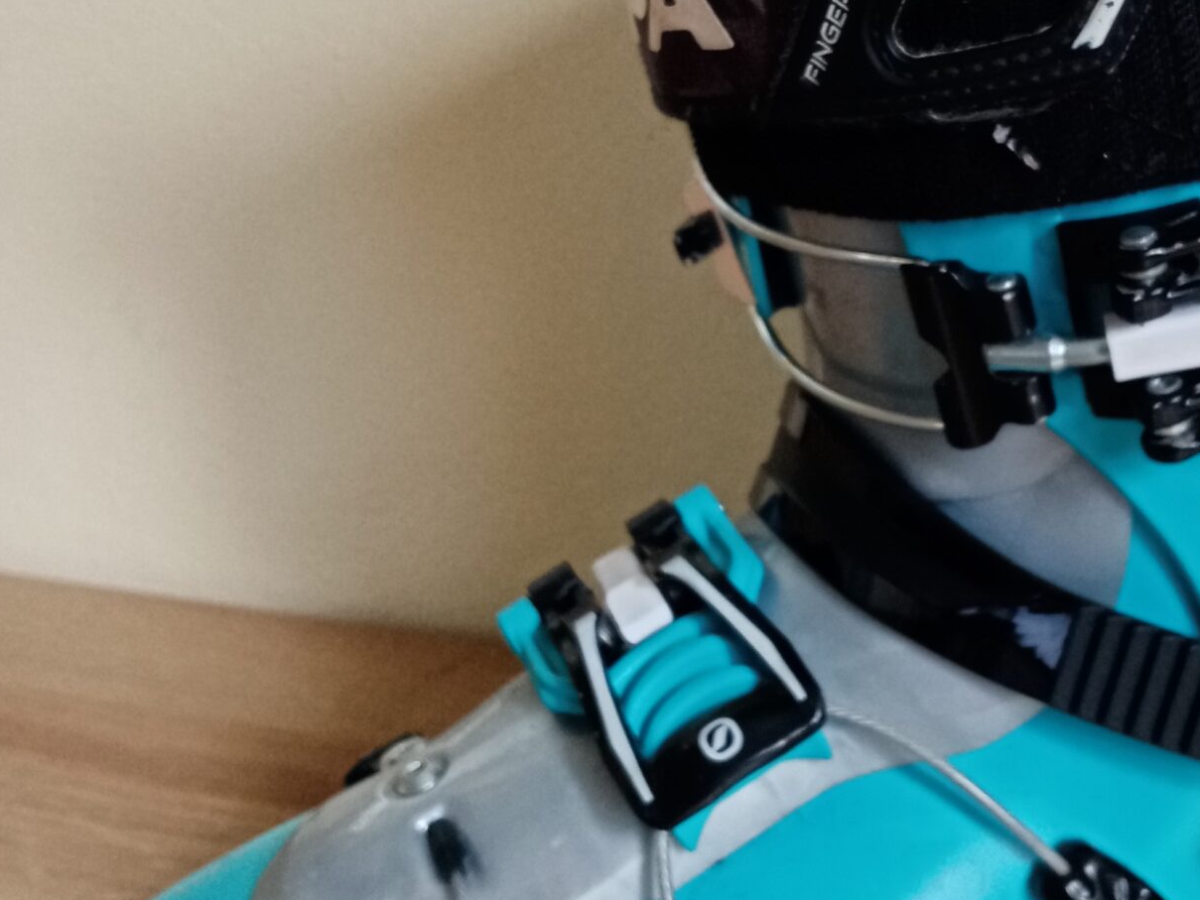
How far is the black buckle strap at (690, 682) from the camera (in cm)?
28.1
